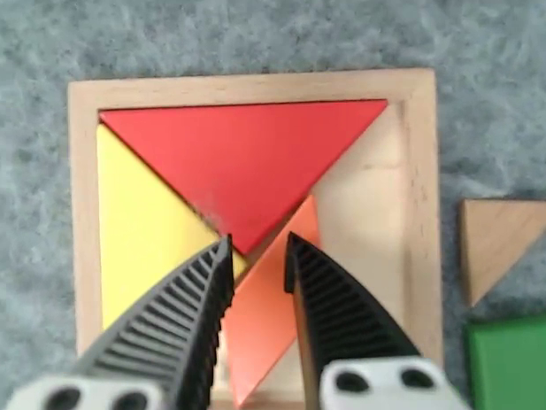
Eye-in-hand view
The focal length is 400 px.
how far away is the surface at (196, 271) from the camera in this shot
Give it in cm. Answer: Approximately 11.0 centimeters.
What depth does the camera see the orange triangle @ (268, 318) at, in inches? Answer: Approximately 5.2 inches.
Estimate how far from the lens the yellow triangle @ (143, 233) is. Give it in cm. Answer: It's about 13.4 centimeters away.
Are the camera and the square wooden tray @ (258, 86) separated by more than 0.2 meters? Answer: Nope.
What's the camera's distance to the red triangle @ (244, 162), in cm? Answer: Roughly 13.3 centimeters.
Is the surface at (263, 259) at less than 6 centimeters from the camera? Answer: Nope.
